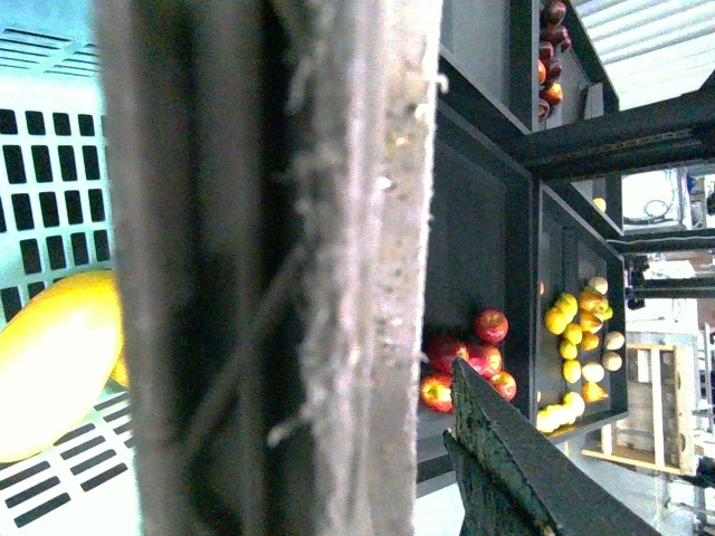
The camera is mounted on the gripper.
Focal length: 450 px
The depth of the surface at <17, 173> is 24.7 centimetres.
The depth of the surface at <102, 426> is 24.3 centimetres.
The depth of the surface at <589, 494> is 6.4 centimetres.
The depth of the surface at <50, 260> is 25.8 centimetres.
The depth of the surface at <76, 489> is 22.8 centimetres.
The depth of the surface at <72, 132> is 26.5 centimetres.
